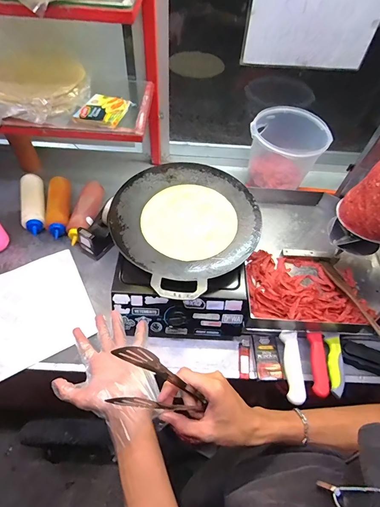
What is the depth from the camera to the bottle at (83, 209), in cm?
78.5
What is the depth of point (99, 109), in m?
0.64
